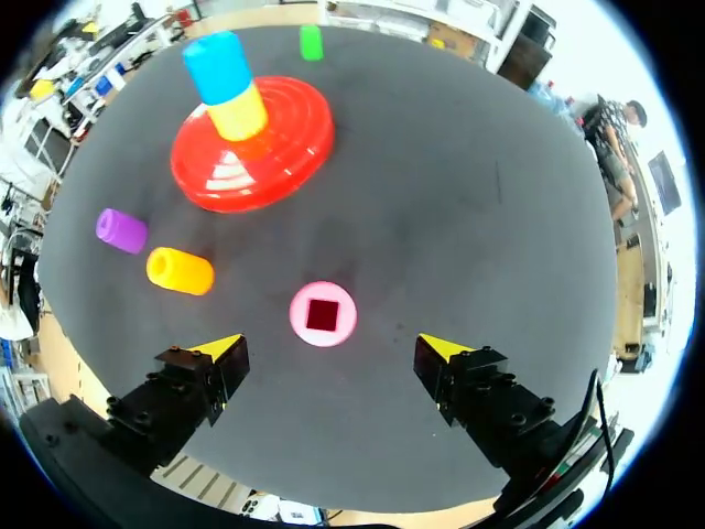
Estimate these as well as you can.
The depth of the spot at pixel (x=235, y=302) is 0.173 meters.
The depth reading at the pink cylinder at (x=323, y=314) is 0.119 meters.
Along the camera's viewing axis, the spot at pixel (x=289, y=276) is 0.178 meters out.
